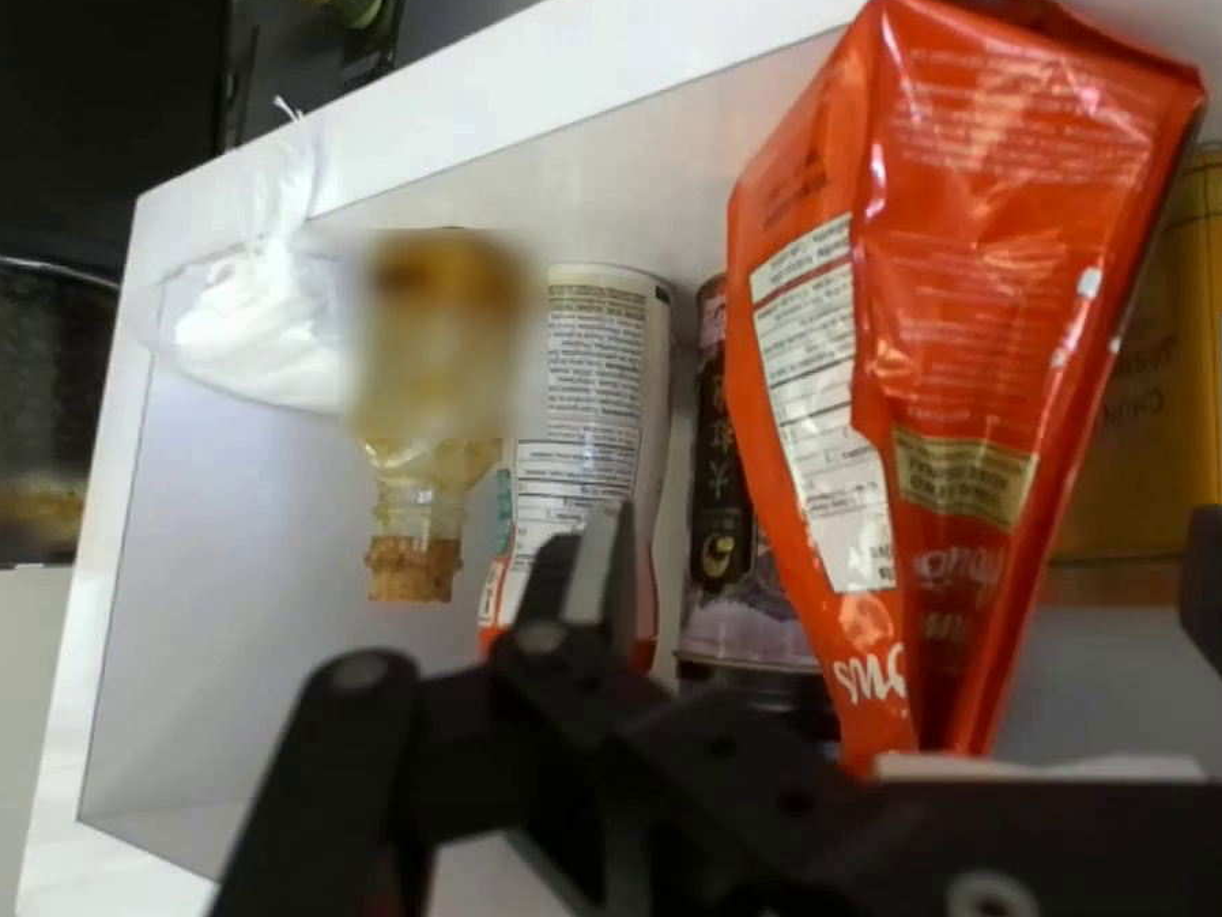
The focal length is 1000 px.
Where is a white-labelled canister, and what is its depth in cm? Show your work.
Location: (584, 452)
Edges: (506, 450), (663, 471)
Span in the image = sqrt((663 - 506)^2 + (471 - 450)^2) = 158 px
Physical span: about 5.5 cm
Depth = focal length * physical span / span in the image = 1000 * 5.5 / 158 = 34.8 cm
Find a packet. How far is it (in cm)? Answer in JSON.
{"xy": [947, 193], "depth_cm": 18.3}
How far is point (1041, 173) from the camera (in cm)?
17.9
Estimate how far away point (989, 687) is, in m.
0.180
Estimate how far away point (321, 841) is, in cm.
8.4
